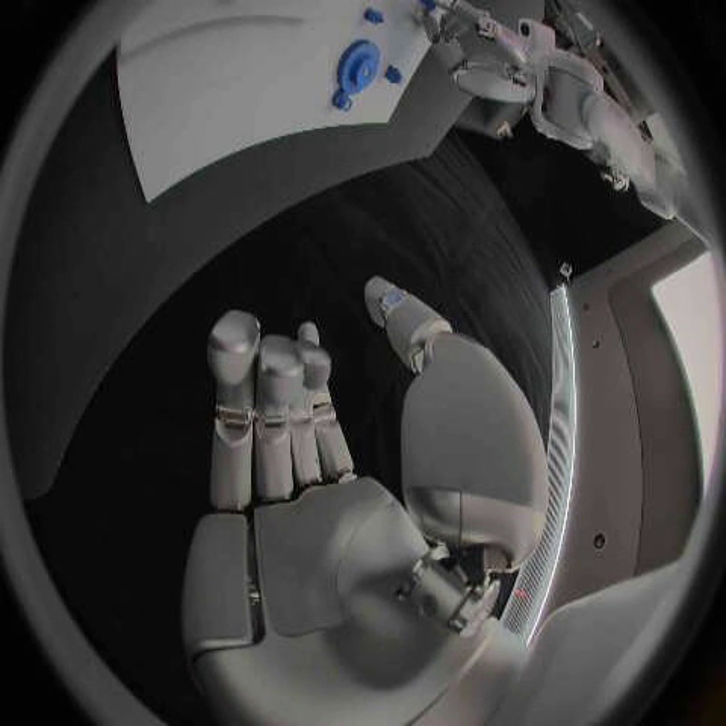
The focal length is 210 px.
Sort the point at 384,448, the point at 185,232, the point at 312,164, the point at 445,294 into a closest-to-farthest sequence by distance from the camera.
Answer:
the point at 185,232 < the point at 312,164 < the point at 384,448 < the point at 445,294

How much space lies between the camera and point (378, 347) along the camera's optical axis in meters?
0.64

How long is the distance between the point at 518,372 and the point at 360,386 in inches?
43.48

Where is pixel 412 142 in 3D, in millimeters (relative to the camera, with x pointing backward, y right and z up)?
(-448, 159, 508)

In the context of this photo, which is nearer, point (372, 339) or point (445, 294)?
point (372, 339)

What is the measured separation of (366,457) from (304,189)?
1.693 ft

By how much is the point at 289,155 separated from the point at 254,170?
0.06m

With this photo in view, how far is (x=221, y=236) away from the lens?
0.757 feet

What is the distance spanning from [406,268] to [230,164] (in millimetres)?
766

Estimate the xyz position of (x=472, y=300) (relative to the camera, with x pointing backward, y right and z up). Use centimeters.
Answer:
(-100.7, 64.0, 27.5)

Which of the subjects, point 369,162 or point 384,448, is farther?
point 384,448

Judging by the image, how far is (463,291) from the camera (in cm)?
98.6

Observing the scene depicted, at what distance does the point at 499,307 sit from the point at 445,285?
0.59 meters

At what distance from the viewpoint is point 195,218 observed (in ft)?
0.55

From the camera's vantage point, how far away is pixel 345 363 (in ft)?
1.90

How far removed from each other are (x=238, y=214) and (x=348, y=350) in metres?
0.42

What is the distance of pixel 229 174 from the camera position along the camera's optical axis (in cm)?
16.4

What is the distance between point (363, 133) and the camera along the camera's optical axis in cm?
28.5

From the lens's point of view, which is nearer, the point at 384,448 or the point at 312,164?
the point at 312,164

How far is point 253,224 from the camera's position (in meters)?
0.27

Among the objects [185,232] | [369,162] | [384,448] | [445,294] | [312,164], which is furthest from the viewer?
[445,294]

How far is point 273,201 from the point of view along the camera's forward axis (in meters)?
0.27

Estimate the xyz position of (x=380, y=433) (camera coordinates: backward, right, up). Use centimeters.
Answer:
(-56.3, 6.6, -16.2)
